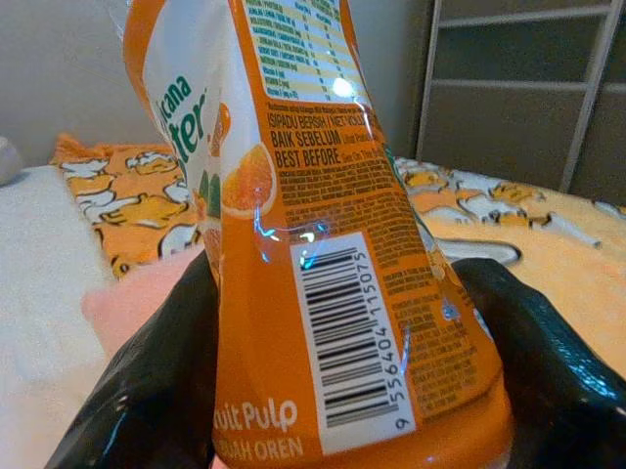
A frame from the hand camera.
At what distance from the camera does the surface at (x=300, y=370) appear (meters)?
That's 0.058 m.
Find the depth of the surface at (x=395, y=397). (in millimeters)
Looks like 58 mm.
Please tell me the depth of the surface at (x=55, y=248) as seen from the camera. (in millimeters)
It's roughly 570 mm from the lens.
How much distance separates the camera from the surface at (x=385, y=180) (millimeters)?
Close to 72 mm.
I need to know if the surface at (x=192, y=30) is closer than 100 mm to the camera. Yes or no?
yes
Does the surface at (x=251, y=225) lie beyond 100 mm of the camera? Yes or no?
no
